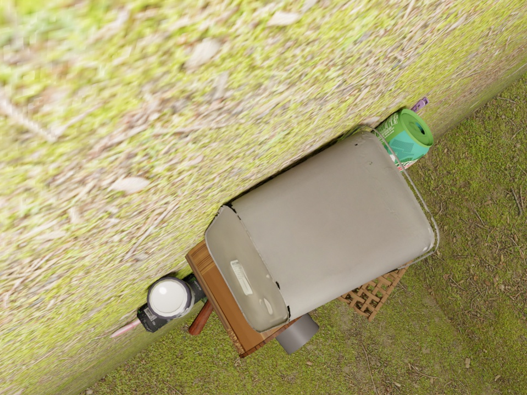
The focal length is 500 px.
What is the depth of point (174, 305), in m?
0.93
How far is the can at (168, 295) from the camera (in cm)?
81.9
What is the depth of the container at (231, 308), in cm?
75.3
